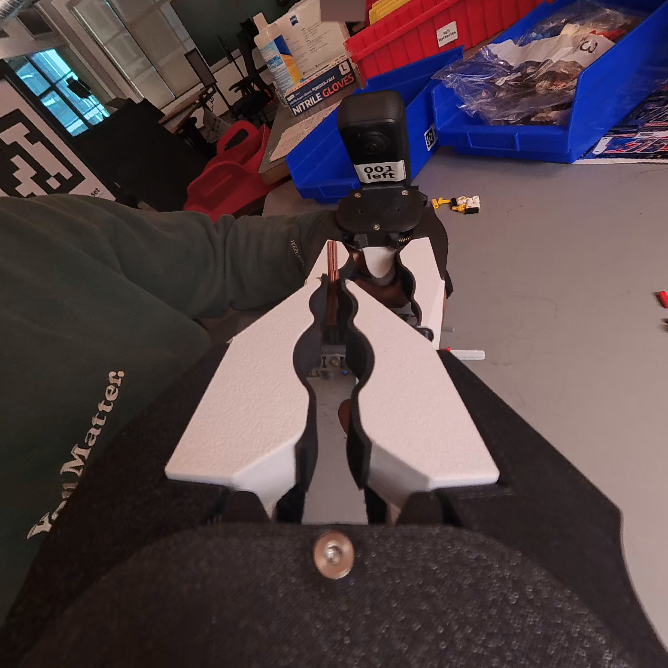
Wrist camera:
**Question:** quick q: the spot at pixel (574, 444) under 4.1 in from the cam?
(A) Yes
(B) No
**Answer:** B

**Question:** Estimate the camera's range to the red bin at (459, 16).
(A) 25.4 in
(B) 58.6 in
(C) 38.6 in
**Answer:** A

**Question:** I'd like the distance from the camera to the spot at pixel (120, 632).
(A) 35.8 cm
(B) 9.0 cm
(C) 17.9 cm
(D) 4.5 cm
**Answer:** D

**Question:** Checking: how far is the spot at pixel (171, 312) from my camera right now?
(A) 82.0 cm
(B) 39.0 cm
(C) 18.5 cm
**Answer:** B

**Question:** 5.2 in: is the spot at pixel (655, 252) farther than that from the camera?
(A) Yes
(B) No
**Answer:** A

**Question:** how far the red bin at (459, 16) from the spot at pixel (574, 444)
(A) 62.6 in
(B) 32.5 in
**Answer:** B

